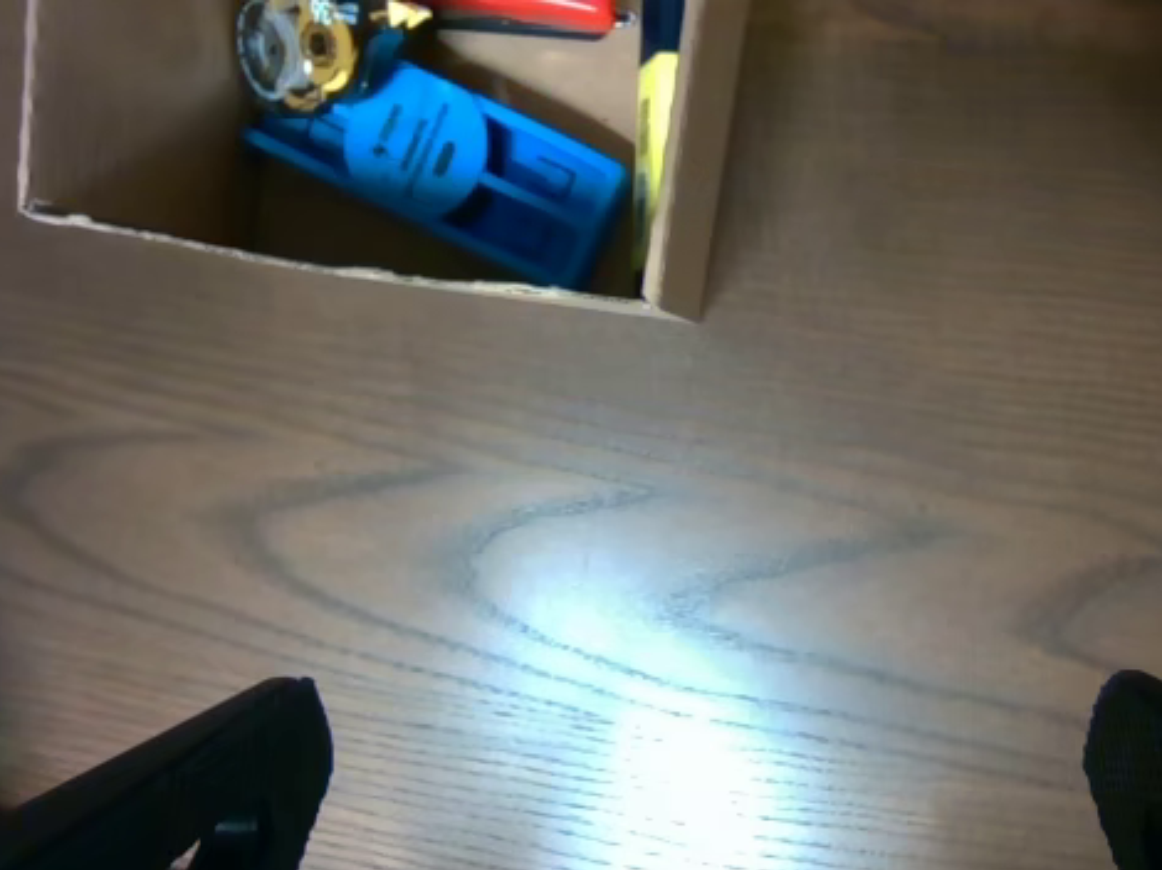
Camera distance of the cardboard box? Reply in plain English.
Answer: I'd say 264 mm.
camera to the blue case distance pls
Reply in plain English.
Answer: 286 mm or so.
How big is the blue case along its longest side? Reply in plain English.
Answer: I'd say 108 mm.
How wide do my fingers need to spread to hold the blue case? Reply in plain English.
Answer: Looks like 49 mm.
